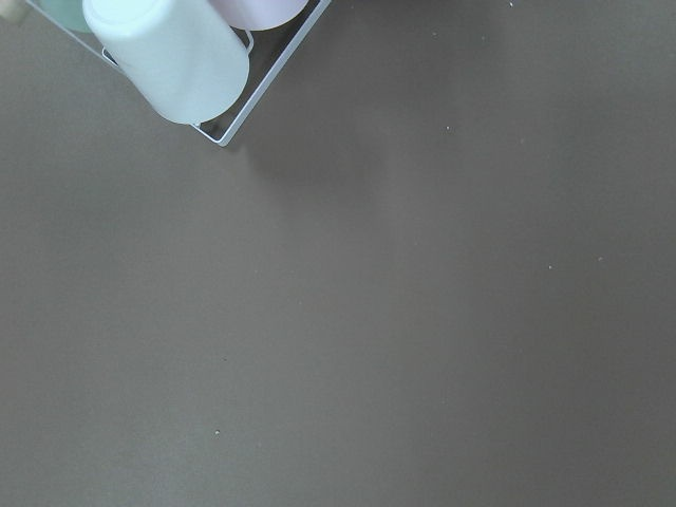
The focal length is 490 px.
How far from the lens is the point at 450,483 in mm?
400

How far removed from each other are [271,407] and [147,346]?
0.12m

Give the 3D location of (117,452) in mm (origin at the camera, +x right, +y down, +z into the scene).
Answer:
(-191, 170, 425)

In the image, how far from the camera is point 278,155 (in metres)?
0.41

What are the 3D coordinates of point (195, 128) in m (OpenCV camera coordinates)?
(-0.121, -0.109, 0.417)

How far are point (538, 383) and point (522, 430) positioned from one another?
0.04 meters

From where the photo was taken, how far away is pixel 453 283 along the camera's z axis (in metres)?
0.40

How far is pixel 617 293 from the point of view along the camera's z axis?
0.39 m

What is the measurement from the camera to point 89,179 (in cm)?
42.9

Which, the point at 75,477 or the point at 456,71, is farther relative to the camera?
the point at 75,477

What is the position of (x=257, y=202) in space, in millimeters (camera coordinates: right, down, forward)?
(-69, -46, 416)

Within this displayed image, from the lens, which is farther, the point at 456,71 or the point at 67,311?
the point at 67,311

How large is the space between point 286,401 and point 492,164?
0.851 feet

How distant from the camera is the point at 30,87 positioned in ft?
1.43

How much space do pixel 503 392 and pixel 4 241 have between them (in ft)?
1.48

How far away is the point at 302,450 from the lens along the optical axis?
411mm

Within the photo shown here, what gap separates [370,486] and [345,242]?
7.98 inches

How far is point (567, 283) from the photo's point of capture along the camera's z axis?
39.3cm

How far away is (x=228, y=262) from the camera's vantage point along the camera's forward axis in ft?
1.37

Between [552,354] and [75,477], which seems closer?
[552,354]

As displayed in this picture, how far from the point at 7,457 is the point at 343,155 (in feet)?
1.31
